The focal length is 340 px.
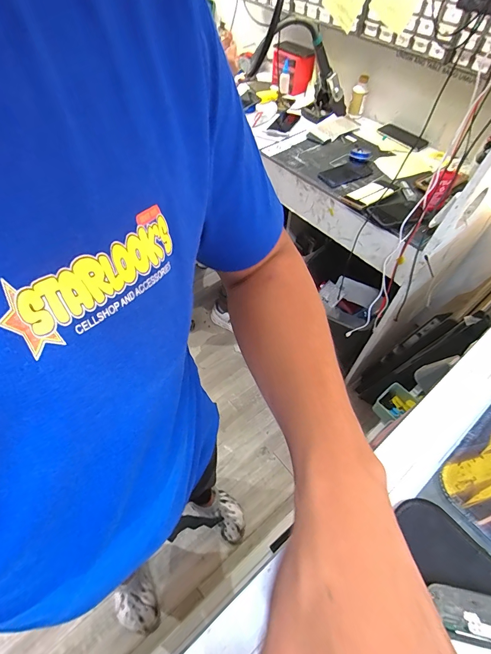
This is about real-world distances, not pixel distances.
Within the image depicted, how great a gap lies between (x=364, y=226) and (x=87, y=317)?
841mm

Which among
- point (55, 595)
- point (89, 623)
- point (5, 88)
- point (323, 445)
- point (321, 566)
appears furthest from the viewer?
point (89, 623)

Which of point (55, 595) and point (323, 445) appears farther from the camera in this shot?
point (55, 595)

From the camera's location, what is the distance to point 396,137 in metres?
1.025

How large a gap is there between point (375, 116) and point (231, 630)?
130.3 centimetres

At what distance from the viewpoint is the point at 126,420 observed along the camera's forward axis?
0.188 metres

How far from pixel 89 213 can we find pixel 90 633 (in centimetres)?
130.0

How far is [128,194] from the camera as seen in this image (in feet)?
0.505

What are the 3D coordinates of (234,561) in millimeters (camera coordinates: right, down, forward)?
(-35, 751, 1075)

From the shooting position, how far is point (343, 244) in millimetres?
944

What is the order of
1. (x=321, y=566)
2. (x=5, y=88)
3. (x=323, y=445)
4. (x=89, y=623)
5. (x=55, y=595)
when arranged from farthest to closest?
(x=89, y=623), (x=55, y=595), (x=323, y=445), (x=321, y=566), (x=5, y=88)

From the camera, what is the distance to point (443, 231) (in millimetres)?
719

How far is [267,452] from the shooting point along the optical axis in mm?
1284

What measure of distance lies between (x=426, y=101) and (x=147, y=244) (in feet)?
3.604

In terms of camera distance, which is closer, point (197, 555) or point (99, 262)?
point (99, 262)

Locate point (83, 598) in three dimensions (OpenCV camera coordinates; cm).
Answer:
(-12.3, 20.6, 25.5)

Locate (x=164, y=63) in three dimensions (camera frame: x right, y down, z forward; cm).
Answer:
(-4.0, -12.8, 16.3)

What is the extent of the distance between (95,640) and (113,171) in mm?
1310

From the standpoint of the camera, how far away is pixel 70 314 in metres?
0.140

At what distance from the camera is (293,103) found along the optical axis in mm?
1135

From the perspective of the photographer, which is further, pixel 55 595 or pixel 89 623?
pixel 89 623

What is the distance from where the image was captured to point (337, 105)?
3.510ft
